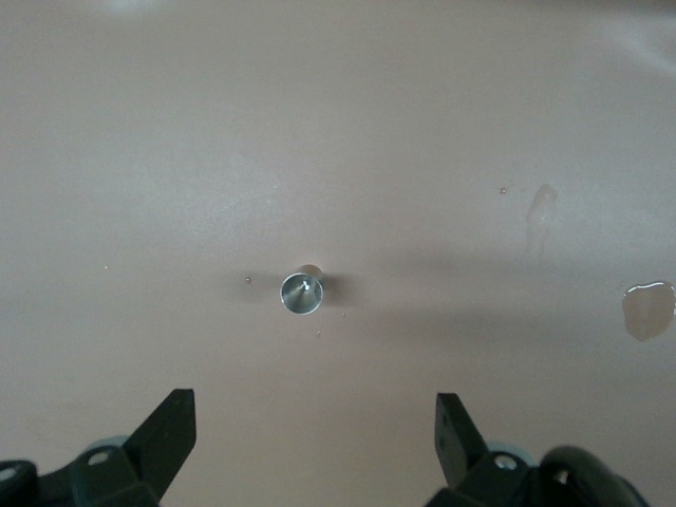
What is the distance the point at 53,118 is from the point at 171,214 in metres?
0.208

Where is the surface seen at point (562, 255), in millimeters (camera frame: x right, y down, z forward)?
(314, -4, 579)

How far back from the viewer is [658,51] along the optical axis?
55.3 cm

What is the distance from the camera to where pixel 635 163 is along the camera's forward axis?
1.861 feet

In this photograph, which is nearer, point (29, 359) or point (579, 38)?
point (579, 38)

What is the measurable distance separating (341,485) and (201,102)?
58.7cm

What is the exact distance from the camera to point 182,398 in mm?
140

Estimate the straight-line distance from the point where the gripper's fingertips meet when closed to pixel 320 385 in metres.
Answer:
0.447

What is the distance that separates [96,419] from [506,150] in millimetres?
706

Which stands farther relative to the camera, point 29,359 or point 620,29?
point 29,359

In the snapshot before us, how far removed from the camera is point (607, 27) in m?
0.551

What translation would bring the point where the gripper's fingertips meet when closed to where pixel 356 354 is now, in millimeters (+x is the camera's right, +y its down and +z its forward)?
(32, 76, 426)

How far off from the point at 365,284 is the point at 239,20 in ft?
1.314

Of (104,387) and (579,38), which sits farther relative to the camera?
(104,387)

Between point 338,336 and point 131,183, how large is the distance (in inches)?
14.24

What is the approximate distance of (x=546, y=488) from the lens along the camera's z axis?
10.2cm

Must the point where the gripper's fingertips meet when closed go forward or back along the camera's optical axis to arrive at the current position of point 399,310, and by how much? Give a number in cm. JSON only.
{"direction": "forward", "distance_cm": 42.1}

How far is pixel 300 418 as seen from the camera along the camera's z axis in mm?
598

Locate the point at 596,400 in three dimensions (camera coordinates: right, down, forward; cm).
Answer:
(37.5, 21.0, 59.7)

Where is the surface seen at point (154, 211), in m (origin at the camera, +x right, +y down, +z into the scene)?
(-0.261, -0.065, 0.572)

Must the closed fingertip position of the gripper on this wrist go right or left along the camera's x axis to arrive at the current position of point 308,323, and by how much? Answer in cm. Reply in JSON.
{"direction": "left", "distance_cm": 3.6}

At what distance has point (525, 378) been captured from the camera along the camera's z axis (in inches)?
23.38

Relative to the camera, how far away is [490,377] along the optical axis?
0.594 m

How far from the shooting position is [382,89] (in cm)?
56.0

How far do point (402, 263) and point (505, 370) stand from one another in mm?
217
